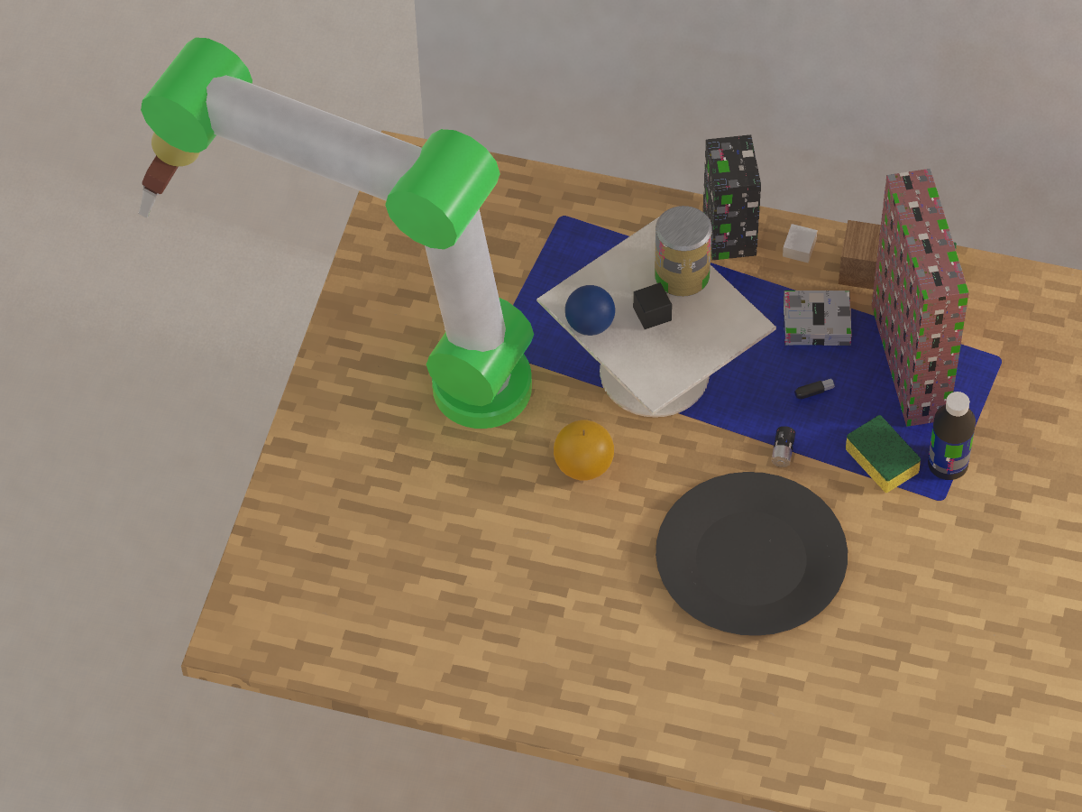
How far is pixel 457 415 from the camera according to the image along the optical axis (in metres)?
4.409

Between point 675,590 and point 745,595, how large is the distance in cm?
9.2

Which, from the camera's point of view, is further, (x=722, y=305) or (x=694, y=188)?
(x=694, y=188)

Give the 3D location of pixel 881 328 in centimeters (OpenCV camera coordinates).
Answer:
(46.7, -10.6, 448.5)

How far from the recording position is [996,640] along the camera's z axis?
166.56 inches

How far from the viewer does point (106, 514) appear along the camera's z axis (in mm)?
5161

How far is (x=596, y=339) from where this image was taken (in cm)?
433.3

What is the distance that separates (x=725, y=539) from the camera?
431.7 centimetres

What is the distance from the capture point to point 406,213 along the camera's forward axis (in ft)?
13.472

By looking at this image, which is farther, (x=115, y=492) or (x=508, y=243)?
(x=115, y=492)

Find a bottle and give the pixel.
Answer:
(951, 438)

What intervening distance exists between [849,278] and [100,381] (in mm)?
1384

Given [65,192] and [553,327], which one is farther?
[65,192]

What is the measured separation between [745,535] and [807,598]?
0.128 meters

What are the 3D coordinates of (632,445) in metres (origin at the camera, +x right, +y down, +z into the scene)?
(0.123, 0.053, 4.408)

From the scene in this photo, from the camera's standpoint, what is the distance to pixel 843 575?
14.000 feet

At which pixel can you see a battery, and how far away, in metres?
(783, 447), 4.371 metres

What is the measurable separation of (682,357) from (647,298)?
3.58 inches

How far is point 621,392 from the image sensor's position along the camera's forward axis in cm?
444.6
